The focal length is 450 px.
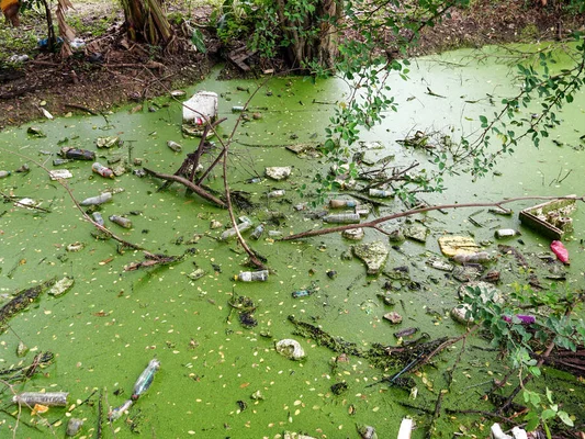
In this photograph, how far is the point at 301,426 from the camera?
1.68 m

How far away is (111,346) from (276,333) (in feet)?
2.37

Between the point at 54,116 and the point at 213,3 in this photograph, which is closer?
the point at 54,116

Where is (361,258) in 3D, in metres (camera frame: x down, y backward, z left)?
(0.21, -2.45, -0.37)

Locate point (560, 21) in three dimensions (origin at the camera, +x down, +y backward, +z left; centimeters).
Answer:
(-228, -520, -308)

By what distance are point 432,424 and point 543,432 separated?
0.38 metres

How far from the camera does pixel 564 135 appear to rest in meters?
3.54

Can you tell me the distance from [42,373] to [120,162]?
167 cm

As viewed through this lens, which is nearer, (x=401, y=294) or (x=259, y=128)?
(x=401, y=294)

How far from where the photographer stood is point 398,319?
6.91 feet

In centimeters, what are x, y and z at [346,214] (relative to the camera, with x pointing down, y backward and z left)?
(-3, -272, -32)

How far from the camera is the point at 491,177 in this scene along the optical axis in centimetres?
308

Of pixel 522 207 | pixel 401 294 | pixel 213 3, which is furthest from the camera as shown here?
pixel 213 3

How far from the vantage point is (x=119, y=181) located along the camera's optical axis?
3.00 meters

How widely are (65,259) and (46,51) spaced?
9.01 ft

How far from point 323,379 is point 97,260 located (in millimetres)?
1365

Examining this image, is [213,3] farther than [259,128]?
Yes

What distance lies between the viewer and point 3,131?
11.3ft

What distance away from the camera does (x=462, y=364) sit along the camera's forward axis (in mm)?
1908

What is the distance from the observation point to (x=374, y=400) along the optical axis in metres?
1.78

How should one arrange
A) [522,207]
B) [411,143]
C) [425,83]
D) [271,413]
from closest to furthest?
[271,413] < [522,207] < [411,143] < [425,83]

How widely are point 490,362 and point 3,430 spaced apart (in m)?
1.93

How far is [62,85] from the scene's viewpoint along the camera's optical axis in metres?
3.84
